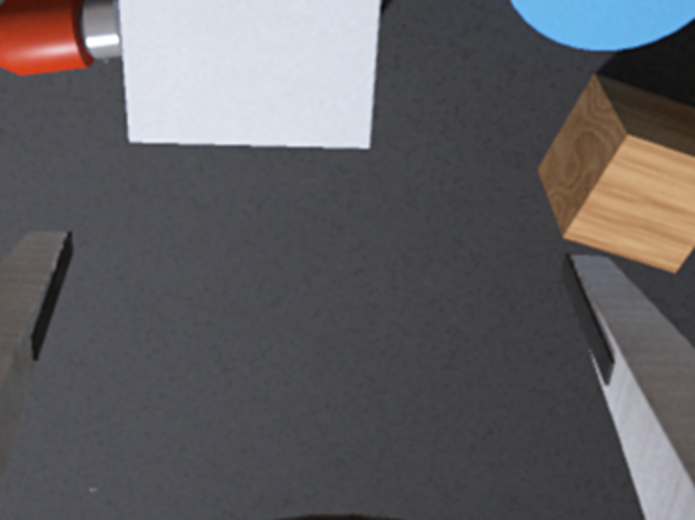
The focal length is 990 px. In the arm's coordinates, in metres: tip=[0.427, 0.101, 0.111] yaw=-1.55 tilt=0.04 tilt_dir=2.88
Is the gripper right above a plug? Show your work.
Plug: pixel (54, 30)
Going straight down, the gripper lands at: (314, 77)
Offset right in the image: about -0.071 m
Offset up in the image: about -0.010 m (as if seen from straight overhead; perspective puts the point's pixel above the landing spot)
Image right, in the arm's axes = (cos(yaw), sin(yaw)) = (cos(-1.55), sin(-1.55)) = (0.021, -1.000)
Image up, in the arm's axes = (-sin(yaw), cos(yaw)) = (1.000, 0.021)
Move = offset right * image right + offset up * image up = -0.071 * (0.021, -1.000) + (-0.010) * (1.000, 0.021) = (-0.011, 0.071) m
Goal = tip + move = (0.427, 0.101) + (-0.011, 0.071) = (0.416, 0.172) m
Length of the move = sqrt((-0.011)^2 + 0.071^2) = 0.072 m
Lined up (within 0.02 m)? 0.072 >= 0.02, so no
